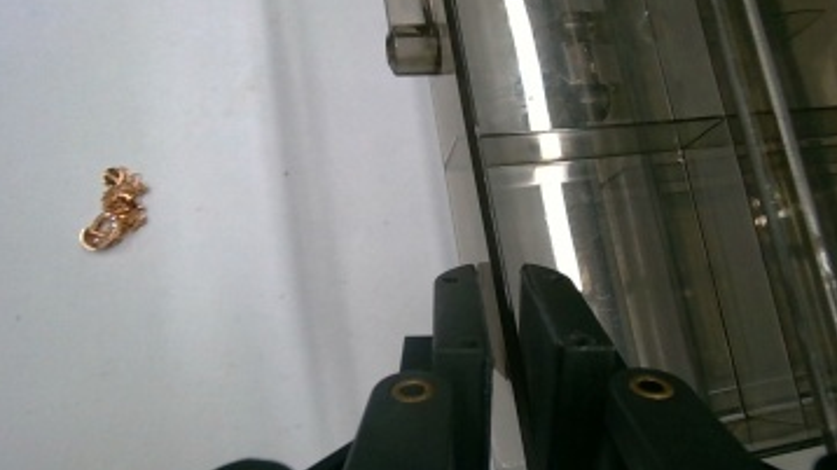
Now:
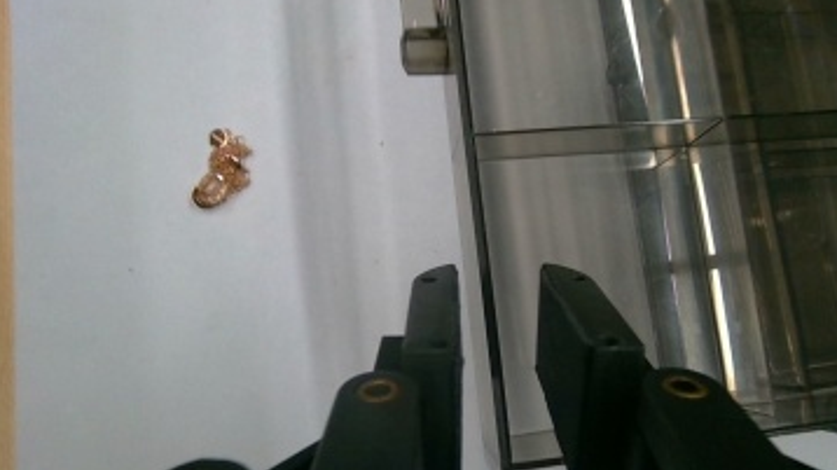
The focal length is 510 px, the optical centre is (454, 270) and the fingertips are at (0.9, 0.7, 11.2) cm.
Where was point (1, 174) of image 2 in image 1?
out of view
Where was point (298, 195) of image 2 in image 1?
[197, 231]
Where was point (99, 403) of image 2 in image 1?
out of view
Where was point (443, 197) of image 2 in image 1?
[351, 225]
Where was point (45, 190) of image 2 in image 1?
out of view
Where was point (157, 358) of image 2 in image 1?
[47, 409]
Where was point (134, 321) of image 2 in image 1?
[21, 371]
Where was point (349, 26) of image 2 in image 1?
[251, 56]
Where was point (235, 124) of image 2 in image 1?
[130, 162]
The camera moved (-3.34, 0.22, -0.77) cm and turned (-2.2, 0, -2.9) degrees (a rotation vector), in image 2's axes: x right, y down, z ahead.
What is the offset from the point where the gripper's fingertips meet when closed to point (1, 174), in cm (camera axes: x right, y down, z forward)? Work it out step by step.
Same point in image 1: out of view, so can't triangulate
Depth: about 18.9 cm
Right of the camera: about -17.0 cm
Down from the camera: about -3.6 cm
From the fingertips = (right, down, depth) - fingertips = (-17.0, -3.6, 18.9) - (0.9, 0.7, 11.2) = (-17.9, -4.3, 7.7) cm
Between the fingers? no
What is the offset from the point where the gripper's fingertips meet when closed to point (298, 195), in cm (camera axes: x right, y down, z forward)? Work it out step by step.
Same point in image 1: (197, 231)
Lens distortion: small
Without the rotation = (197, 231) rotated by (2.2, 0, 2.9) degrees = (199, 198)
Disparity in x = 199 - 298 = -99 px
Pixels from centre = 199 - 454 = -255 px
Depth = (focal length * move right - pixels from centre * move ahead) / disparity = (510 * (-3.34) - (-255) * (-0.77)) / (-99) = (-1703.4 - 196.35) / (-99) = -1899.75 / (-99) = 19.2 cm
Right of the camera = (x - centre x) * depth / focal length = (298 - 454) * 19.2 / 510 = -5.9 cm
Down from the camera = (y - centre y) * depth / focal length = (195 - 270) * 19.2 / 510 = -2.8 cm
From the fingertips = (right, down, depth) - fingertips = (-5.9, -2.8, 19.2) - (0.9, 0.7, 11.2) = (-6.8, -3.5, 8.0) cm
Between the fingers? no
